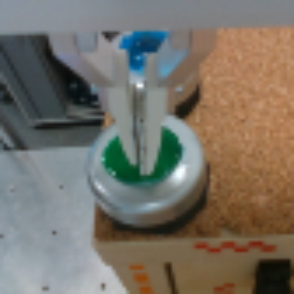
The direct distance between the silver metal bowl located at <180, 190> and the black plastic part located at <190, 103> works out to 86 mm.
